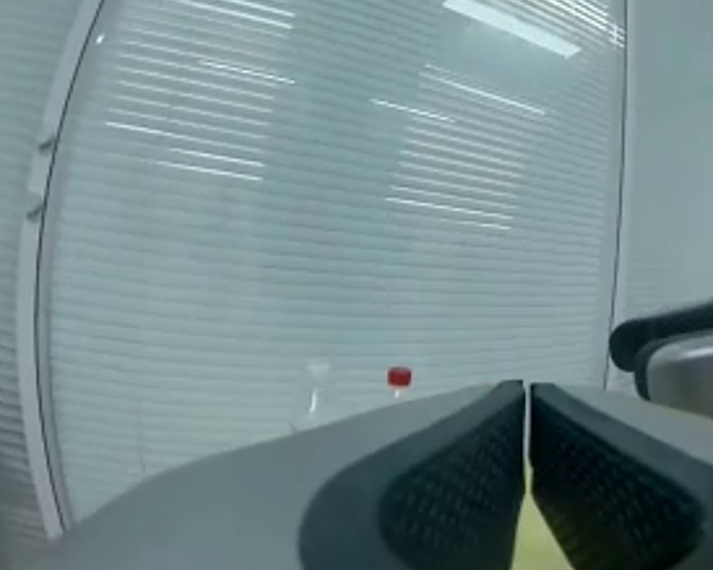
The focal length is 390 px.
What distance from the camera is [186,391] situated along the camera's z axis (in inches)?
27.42

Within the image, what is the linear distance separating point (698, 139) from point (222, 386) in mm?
1318

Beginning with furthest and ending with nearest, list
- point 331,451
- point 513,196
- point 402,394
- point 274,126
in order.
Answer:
point 513,196 > point 274,126 > point 402,394 > point 331,451

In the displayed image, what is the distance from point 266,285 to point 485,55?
23.45 inches

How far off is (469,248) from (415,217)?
123 mm

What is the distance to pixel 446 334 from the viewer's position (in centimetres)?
75.0

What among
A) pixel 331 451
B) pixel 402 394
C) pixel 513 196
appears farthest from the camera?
pixel 513 196

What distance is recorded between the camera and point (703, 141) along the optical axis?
784 millimetres

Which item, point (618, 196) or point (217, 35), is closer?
point (217, 35)

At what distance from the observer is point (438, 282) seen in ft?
2.403

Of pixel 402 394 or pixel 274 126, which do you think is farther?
pixel 274 126

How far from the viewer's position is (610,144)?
74.2 centimetres

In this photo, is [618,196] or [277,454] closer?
[277,454]

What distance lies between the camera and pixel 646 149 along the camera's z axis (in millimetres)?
751

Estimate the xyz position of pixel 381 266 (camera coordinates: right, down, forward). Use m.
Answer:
(0.042, -0.031, 0.713)

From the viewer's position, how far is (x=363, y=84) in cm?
65.6

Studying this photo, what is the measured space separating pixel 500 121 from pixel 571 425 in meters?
0.745

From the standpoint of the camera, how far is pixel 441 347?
2.465ft

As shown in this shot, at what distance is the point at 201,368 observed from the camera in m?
0.695

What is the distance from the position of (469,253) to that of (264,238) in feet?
1.198

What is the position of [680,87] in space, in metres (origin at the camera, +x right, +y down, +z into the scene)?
(0.881, -0.543, 0.744)

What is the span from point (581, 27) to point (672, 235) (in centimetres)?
61.6

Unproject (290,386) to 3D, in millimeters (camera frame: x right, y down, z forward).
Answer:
(-115, 172, 722)
